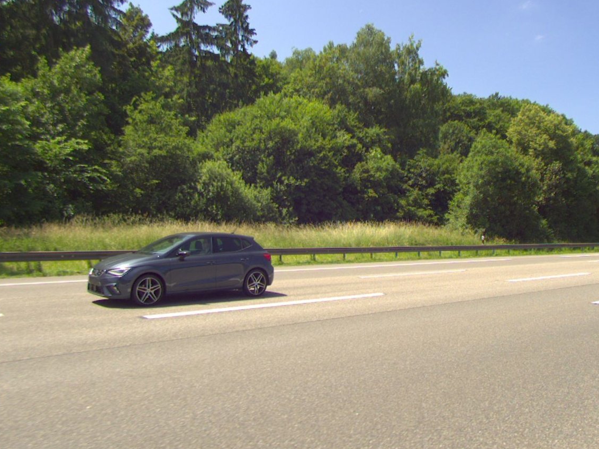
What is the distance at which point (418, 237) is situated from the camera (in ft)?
117

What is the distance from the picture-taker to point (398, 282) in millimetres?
15356

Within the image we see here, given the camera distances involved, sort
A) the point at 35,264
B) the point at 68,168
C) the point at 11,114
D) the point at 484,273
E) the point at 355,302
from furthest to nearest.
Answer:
the point at 68,168 → the point at 11,114 → the point at 484,273 → the point at 35,264 → the point at 355,302

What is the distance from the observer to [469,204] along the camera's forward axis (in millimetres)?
43375

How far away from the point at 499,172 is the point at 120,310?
4240 cm

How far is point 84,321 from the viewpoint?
336 inches

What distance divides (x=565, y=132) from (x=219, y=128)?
33.5 metres

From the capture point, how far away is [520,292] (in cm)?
1316

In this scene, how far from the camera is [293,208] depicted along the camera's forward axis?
40073 millimetres

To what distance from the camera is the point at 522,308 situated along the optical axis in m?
10.3

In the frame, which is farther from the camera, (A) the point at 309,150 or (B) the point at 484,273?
(A) the point at 309,150

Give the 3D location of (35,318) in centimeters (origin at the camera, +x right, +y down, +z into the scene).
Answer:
(-439, 150, 889)

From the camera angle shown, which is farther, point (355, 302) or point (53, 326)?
point (355, 302)

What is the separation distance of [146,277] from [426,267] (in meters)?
14.1

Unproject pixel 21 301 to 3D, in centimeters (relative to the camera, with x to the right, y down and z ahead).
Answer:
(-570, 153, 1097)

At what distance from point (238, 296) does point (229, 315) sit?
2726 millimetres

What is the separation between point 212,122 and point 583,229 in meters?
38.1

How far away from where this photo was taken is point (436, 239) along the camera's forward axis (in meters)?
37.0

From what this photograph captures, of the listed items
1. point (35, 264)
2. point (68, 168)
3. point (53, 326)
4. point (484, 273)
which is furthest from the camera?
point (68, 168)

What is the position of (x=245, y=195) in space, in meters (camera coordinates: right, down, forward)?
(-3.64, -1.90, 35.62)

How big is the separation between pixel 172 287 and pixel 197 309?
1.06 meters

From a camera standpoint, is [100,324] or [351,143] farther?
[351,143]

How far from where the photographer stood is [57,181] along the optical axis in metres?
31.4
